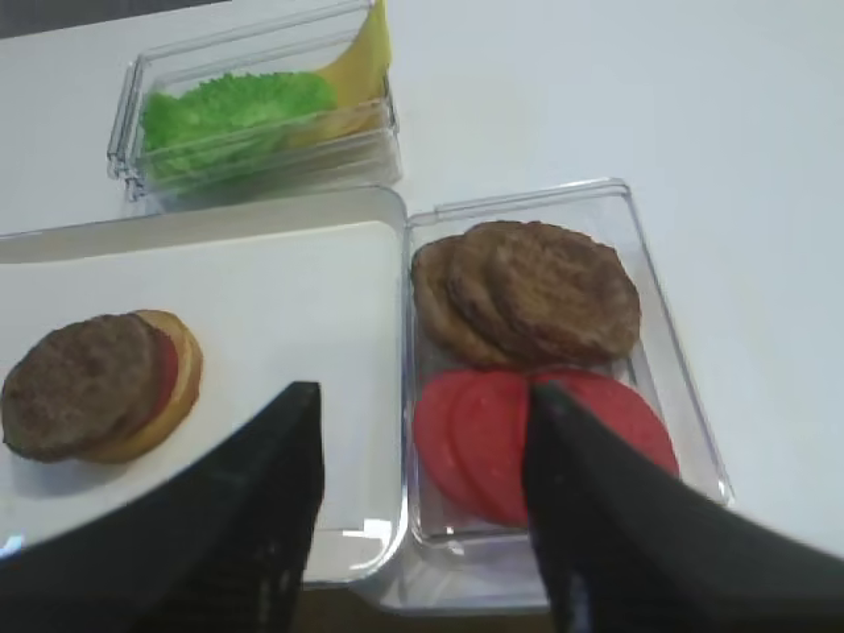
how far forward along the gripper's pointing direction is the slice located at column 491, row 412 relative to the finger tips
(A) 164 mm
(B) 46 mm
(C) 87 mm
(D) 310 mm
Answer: (A) 164 mm
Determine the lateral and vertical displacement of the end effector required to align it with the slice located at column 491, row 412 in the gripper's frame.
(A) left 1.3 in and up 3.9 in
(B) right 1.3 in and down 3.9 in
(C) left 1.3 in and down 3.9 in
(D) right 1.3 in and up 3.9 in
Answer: (B) right 1.3 in and down 3.9 in
